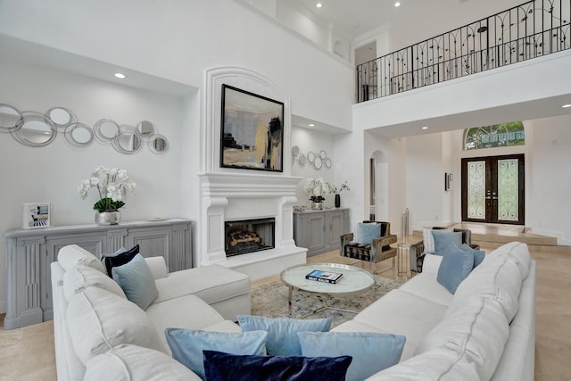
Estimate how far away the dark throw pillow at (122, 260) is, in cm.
226.4
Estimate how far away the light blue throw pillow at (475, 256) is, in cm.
251.2
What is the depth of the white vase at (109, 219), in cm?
342.8
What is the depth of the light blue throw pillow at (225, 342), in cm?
100.8
